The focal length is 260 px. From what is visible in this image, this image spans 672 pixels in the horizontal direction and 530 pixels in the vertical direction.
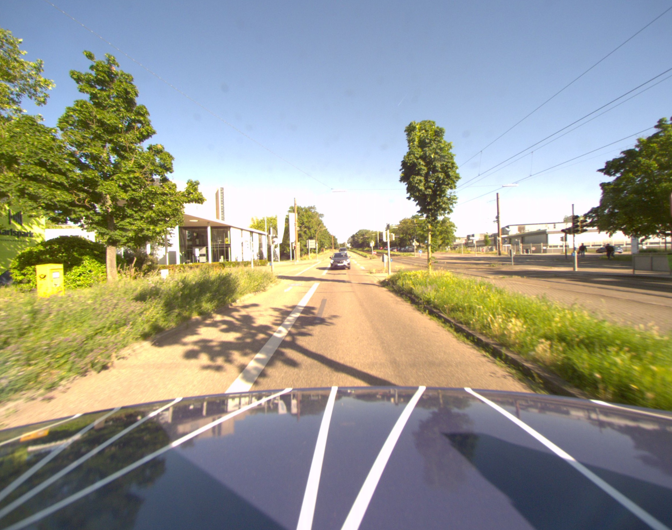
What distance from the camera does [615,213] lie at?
2893 centimetres

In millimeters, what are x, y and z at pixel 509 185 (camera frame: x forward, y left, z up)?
(28001, -18869, 8626)

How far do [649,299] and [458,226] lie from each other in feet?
236

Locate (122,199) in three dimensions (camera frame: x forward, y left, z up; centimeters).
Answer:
(1135, 943, 291)

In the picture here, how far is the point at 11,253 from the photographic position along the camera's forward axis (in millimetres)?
17649

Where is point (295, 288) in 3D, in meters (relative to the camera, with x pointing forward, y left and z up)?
(12.42, 1.94, -1.12)

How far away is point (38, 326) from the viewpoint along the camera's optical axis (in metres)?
3.94

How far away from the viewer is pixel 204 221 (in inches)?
1760

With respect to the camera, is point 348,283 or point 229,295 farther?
point 348,283

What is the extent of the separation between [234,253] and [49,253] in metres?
39.7

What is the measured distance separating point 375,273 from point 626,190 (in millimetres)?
29589

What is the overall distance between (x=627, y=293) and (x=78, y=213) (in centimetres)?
2133

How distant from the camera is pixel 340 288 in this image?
488 inches

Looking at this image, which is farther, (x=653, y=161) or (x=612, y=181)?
(x=612, y=181)

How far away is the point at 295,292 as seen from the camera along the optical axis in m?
11.3

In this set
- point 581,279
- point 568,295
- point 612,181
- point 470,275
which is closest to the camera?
point 568,295

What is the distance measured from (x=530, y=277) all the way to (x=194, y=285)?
15.4m

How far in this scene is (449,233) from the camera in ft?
233

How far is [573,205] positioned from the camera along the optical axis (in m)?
15.3

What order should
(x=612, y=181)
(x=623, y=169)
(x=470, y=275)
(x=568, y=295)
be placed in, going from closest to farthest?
(x=568, y=295) → (x=470, y=275) → (x=623, y=169) → (x=612, y=181)

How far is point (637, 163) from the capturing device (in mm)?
23617

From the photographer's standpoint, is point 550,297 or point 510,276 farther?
point 510,276

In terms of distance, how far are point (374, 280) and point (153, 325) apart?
12280 mm
